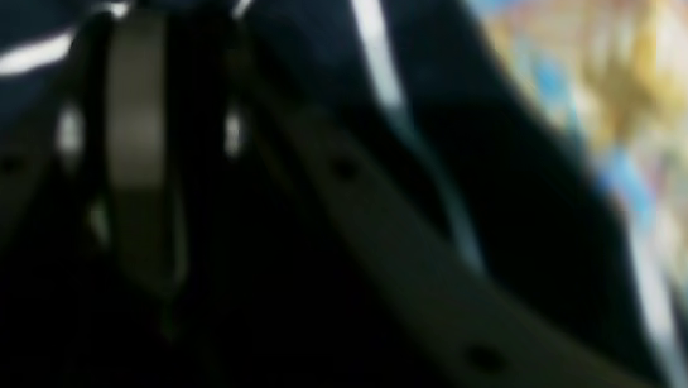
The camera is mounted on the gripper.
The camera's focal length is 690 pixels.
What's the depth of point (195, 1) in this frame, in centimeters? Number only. 10.4
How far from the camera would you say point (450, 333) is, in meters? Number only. 0.065
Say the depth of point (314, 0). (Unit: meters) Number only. 0.107
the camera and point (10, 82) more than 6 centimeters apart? yes
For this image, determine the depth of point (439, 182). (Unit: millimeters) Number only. 117
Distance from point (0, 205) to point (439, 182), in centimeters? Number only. 7.0
